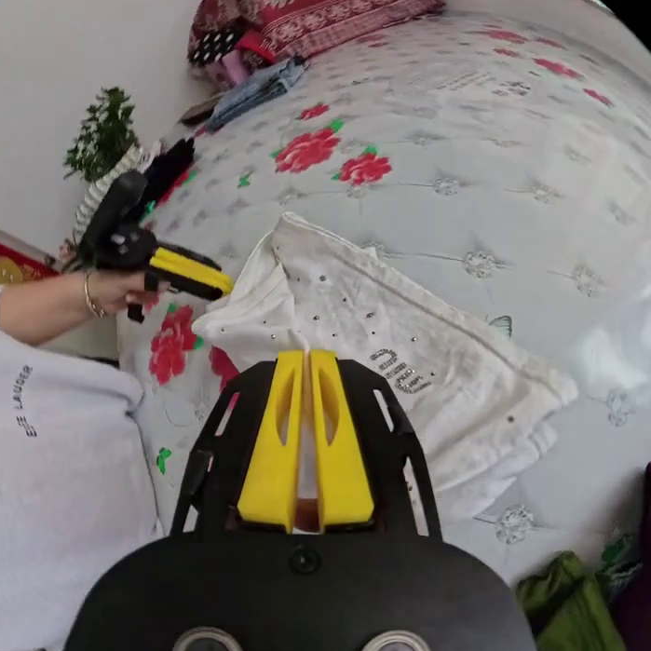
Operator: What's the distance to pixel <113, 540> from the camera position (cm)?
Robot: About 22.4 centimetres.
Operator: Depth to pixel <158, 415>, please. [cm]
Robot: Somewhere near 39.2 centimetres.
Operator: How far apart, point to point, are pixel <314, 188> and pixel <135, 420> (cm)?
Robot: Roughly 57.8 centimetres.
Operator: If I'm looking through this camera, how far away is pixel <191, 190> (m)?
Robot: Estimated at 0.723 metres.
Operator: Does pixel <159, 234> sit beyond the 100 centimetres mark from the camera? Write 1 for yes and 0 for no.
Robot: 0
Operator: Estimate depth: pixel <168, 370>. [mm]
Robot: Approximately 426 millimetres.
